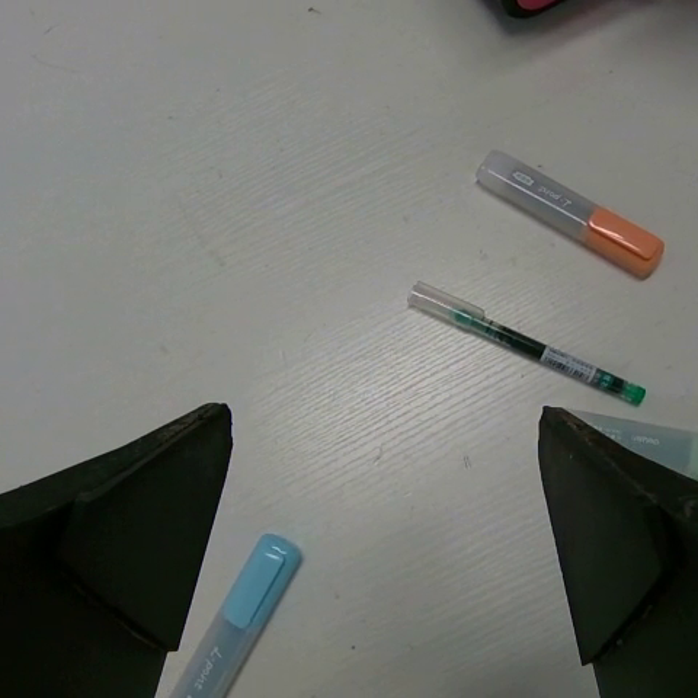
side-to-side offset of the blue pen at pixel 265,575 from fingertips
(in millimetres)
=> My estimate is 65 millimetres left.
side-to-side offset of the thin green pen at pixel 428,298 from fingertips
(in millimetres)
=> My estimate is 20 millimetres right.
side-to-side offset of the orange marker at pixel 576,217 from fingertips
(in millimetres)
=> My estimate is 105 millimetres right.
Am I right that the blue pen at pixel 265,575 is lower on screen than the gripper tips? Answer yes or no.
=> Yes.
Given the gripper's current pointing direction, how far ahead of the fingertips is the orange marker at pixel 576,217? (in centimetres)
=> 19 centimetres.
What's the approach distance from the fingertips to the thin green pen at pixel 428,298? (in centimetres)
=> The thin green pen at pixel 428,298: 16 centimetres.
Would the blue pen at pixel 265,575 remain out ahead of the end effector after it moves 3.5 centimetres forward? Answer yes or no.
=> No
